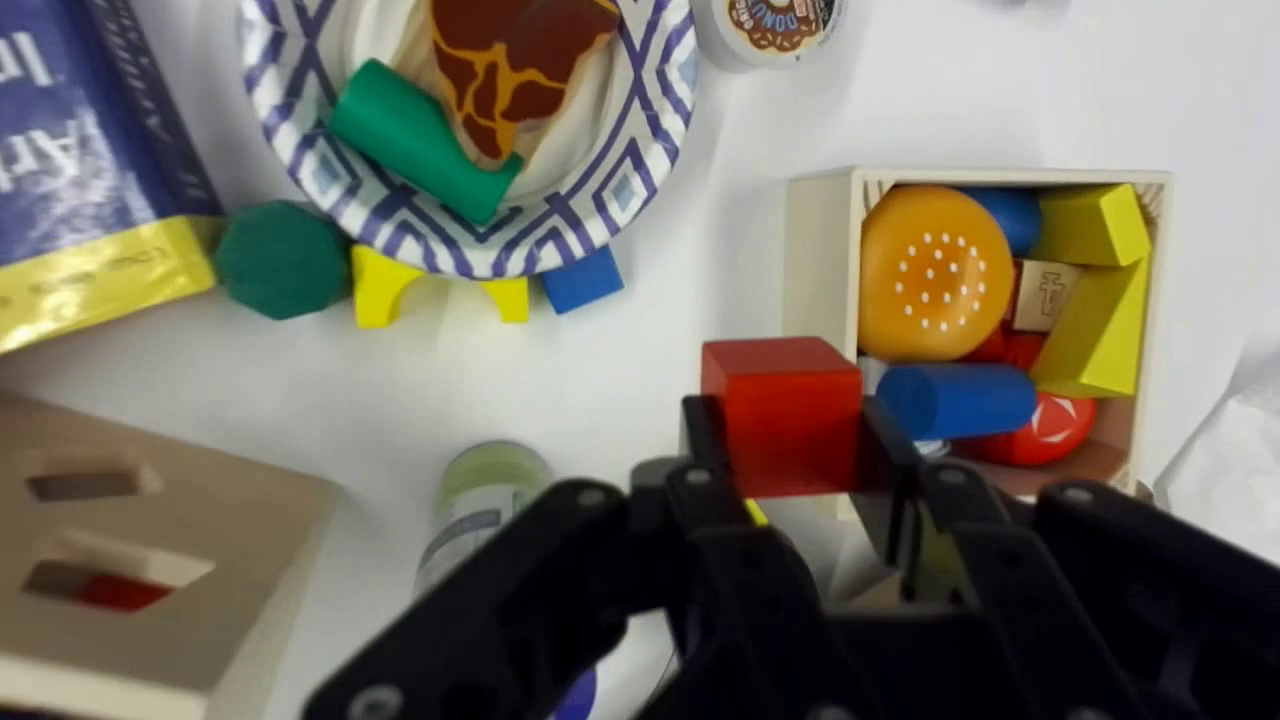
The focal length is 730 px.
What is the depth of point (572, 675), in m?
0.112
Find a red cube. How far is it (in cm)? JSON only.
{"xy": [789, 430], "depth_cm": 15.7}
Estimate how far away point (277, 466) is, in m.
0.293
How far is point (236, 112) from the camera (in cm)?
26.9
